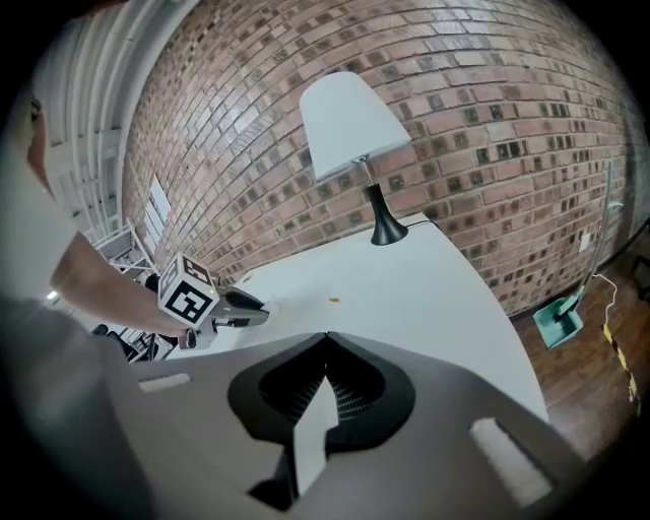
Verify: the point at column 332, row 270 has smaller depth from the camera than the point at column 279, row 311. no
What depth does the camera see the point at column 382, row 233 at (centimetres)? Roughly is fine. It's about 35 cm away.
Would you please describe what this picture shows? A fisheye view shows a white table with a white-shaded lamp against a brick wall, a person's arm holding a device with a black-and-white marker cube on the left, and a green dustpan on the wooden floor to the right.
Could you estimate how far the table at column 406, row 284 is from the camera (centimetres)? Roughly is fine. Maybe 21 cm.
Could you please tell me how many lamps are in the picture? There is one lamp.
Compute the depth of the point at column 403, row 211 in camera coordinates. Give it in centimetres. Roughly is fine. Close to 43 cm.
